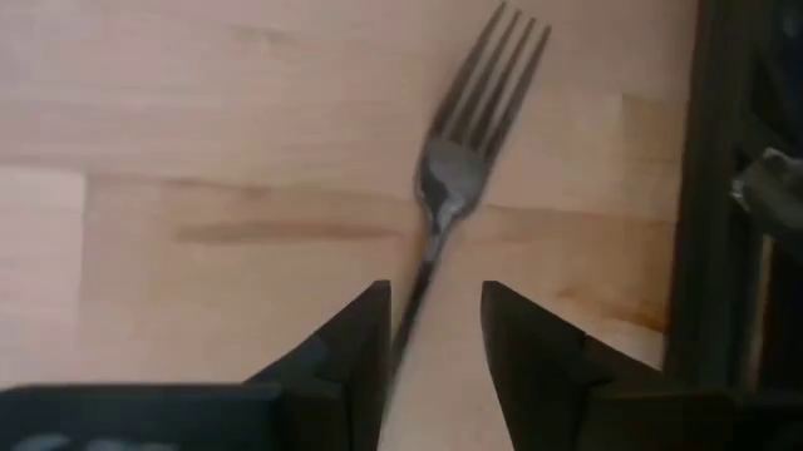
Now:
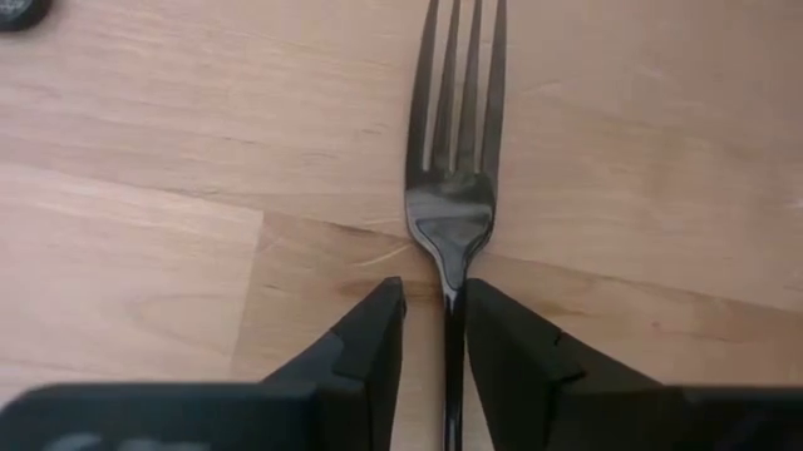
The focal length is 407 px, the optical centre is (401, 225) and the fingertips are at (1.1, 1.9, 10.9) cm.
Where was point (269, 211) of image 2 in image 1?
[92, 174]
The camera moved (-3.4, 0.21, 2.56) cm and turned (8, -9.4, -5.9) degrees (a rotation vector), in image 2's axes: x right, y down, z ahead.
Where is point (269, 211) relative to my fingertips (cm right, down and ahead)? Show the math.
Match in image 1: (92, 174)
Lens distortion: small
Without the rotation = (92, 174) rotated by (-8, 9.4, 5.9) degrees = (192, 208)
Shift in x = 192 - 269 = -77 px
Pixels from centre = 192 - 401 = -209 px
Depth = (focal length · move right - pixels from centre · move ahead) / shift = (407 · (-3.4) - (-209) · 2.56) / (-77) = (-1383.8 - (-535.04)) / (-77) = -848.76 / (-77) = 11.0 cm
Right of the camera = (x - centre x) · depth / focal length = (269 - 401) · 11.0 / 407 = -3.6 cm
Down from the camera = (y - centre y) · depth / focal length = (211 - 225) · 11.0 / 407 = -0.4 cm
Offset = (right, down, depth) - fingertips = (-3.6, -0.4, 11.0) - (1.1, 1.9, 10.9) = (-4.7, -2.3, 0.1) cm
Would the fingertips close on that exact spot? no
